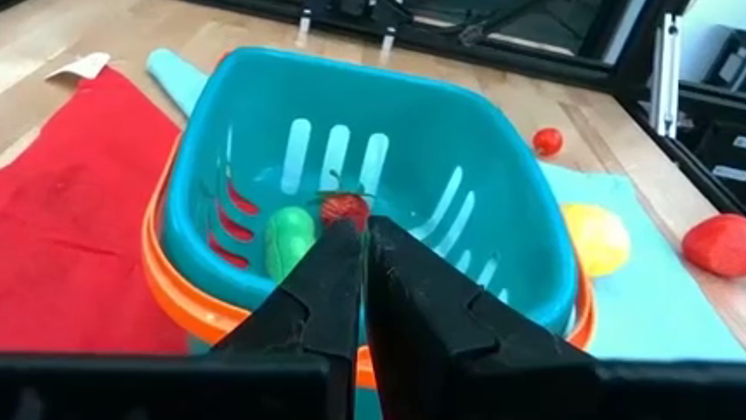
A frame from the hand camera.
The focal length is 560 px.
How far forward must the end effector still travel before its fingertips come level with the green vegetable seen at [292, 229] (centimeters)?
16.9 centimeters.
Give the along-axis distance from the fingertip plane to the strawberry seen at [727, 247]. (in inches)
9.4 inches.
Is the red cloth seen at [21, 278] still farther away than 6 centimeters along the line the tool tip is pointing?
Yes.
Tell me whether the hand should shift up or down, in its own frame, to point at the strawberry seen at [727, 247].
Down.
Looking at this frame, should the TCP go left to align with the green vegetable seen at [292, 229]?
Yes.
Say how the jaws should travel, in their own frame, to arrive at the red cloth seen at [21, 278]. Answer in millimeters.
Left 143 millimeters, down 96 millimeters, forward 136 millimeters.
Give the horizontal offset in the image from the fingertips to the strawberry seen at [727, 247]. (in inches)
Right 11.2 inches.
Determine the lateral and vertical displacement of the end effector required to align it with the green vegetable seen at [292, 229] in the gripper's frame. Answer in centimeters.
Left 1.2 centimeters, down 8.7 centimeters.
